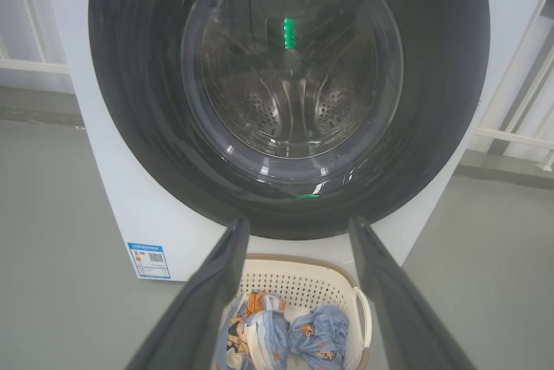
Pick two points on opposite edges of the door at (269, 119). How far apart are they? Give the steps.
True size: about 46.1 cm
Endpoints: (113, 119), (471, 119)
Size in the image = 471 - 113 = 358 px
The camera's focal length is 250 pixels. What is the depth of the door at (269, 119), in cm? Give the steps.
Depth = focal length * true size / size in the image = 250 * 46.1 / 358 = 32.2 cm
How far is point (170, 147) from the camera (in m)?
0.346
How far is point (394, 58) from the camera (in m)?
0.329
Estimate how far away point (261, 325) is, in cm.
42.2
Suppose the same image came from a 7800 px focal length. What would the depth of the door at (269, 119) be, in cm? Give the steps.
Depth = focal length * true size / size in the image = 7800 * 46.1 / 358 = 1004.4 cm
